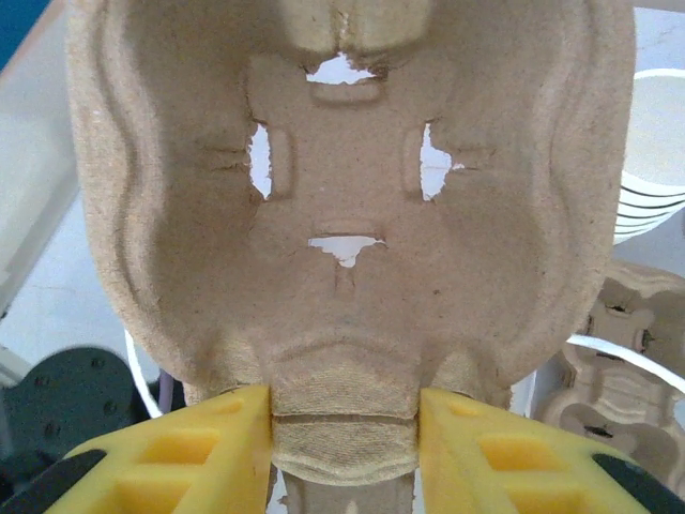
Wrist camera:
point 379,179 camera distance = 12.7 cm.
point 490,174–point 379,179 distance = 3.6 cm.
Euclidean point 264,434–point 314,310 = 3.0 cm.
